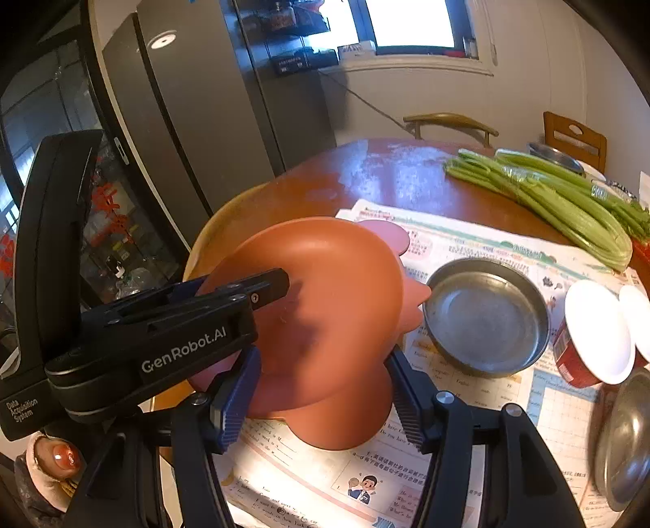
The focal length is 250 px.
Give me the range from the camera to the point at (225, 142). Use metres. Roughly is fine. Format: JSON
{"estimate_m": 0.81}
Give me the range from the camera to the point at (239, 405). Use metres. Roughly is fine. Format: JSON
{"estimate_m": 0.08}
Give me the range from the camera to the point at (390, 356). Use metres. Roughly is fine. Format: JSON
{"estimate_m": 0.10}
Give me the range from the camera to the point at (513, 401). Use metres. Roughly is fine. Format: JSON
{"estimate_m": 0.14}
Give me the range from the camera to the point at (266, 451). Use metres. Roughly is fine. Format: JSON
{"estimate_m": 0.17}
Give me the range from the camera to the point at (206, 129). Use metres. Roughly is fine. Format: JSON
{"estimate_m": 0.78}
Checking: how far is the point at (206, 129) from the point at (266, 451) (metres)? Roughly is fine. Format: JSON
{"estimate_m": 1.05}
